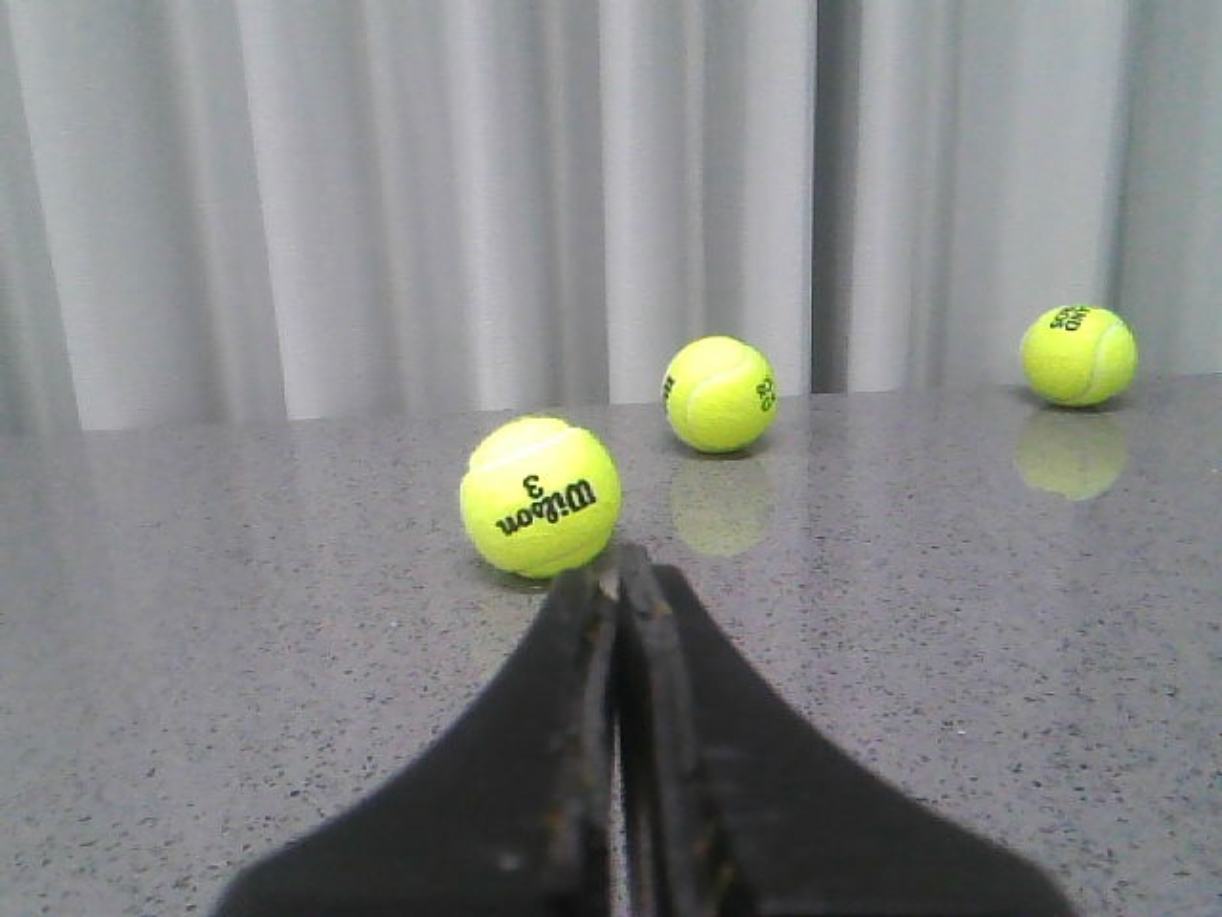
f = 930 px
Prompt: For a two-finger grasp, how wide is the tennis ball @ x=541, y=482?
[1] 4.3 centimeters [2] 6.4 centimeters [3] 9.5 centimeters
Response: [2] 6.4 centimeters

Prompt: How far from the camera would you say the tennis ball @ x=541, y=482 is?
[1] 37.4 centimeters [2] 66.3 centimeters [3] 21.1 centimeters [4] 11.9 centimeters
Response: [1] 37.4 centimeters

